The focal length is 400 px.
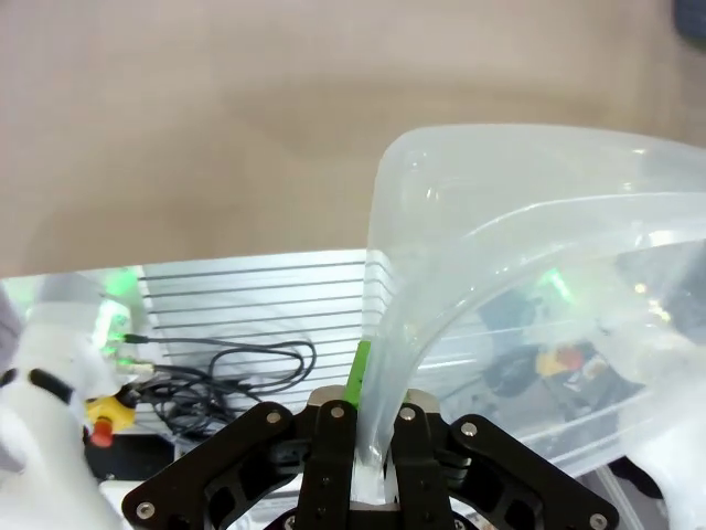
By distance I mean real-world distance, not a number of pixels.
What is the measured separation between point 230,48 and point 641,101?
1.409ft

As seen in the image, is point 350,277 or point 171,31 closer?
point 171,31

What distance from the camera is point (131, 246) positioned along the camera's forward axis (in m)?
0.32

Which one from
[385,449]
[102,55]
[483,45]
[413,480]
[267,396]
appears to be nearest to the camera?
[413,480]

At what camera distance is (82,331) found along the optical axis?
0.42 meters

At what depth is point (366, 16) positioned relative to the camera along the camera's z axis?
10.12 inches

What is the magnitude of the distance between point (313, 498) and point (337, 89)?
0.28m

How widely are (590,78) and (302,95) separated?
284mm

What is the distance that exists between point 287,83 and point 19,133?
0.23 m

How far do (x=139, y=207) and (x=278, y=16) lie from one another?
191mm

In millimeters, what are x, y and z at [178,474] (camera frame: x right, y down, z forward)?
(-43, 50, 82)

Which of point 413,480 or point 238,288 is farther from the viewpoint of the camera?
point 238,288

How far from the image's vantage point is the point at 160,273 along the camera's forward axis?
502mm

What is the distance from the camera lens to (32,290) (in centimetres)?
43.6

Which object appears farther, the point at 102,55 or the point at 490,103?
the point at 490,103

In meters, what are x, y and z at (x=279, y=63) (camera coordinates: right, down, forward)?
(-0.054, -0.153, 0.266)

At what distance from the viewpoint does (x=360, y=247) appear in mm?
378

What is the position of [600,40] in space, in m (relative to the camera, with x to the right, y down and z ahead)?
(0.245, -0.228, 0.294)

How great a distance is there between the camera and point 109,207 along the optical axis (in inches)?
11.62

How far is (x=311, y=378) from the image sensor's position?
2.251 ft

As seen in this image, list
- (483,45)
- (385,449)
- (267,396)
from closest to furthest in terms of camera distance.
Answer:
(385,449)
(483,45)
(267,396)

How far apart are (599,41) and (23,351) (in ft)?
2.35

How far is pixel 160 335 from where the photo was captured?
1.793ft
